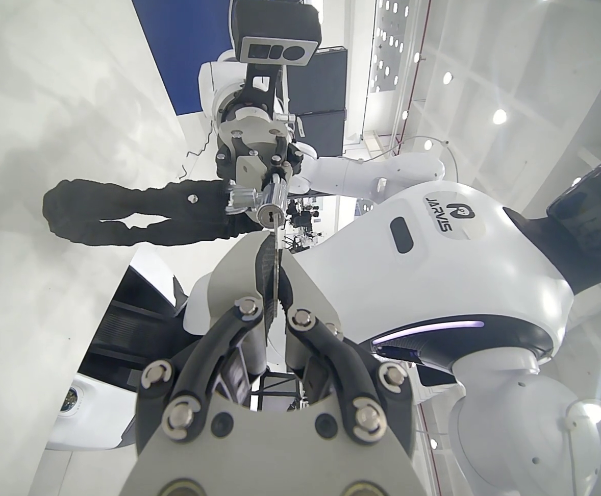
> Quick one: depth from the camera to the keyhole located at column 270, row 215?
The keyhole located at column 270, row 215 sits about 16.6 centimetres away.
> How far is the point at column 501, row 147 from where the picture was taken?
About 412.8 centimetres.
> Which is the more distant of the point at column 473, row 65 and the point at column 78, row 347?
The farther one is the point at column 473, row 65.
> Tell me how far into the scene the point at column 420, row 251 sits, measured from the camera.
The point at column 420, row 251 sits about 33.5 centimetres away.
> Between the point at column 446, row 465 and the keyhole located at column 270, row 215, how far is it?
Straight line: 556.2 centimetres.
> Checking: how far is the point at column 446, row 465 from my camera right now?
It's about 377.3 centimetres away.
